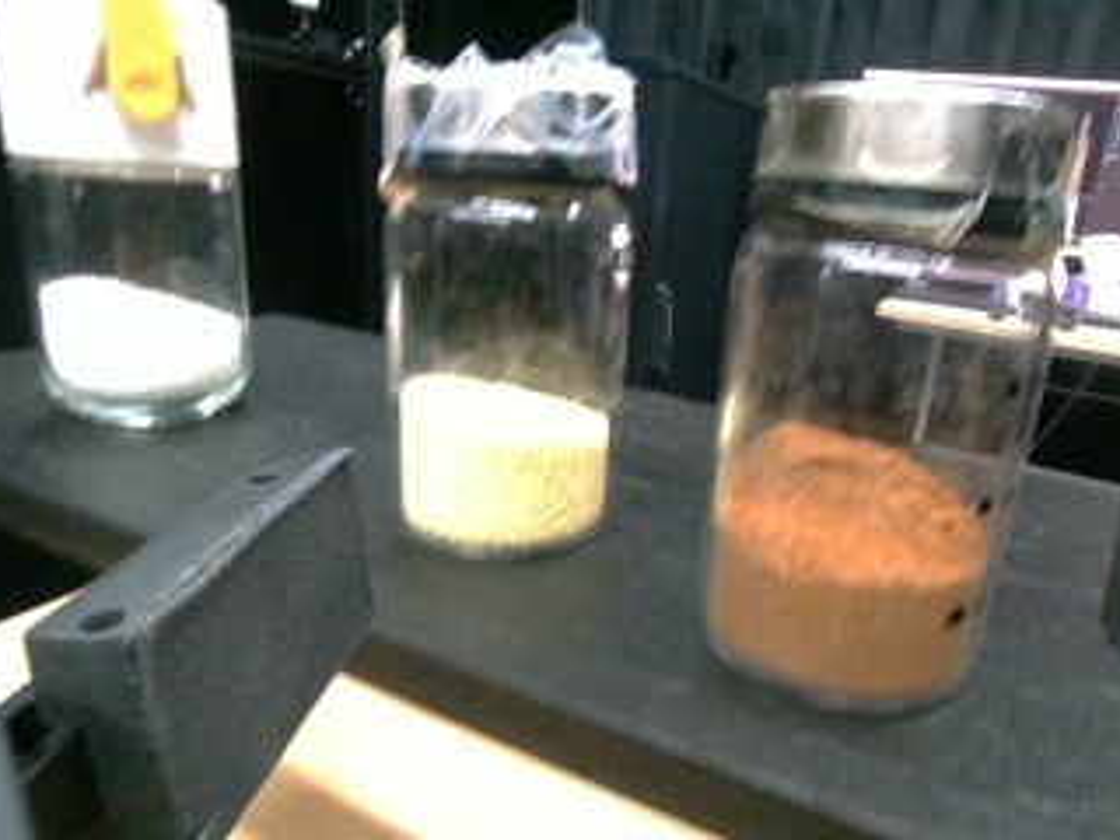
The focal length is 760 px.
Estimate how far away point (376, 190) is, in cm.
140.9
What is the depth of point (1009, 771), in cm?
13.0
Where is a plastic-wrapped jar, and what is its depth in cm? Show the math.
Position in the image: (509, 173)
Endpoints: (507, 68), (507, 554)
Apparent size = 554 - 68 = 486 px
Actual size ≈ 10.7 cm
Distance from the camera = focal length · actual size / apparent size = 760 · 10.7 / 486 = 16.7 cm
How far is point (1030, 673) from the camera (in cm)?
15.9
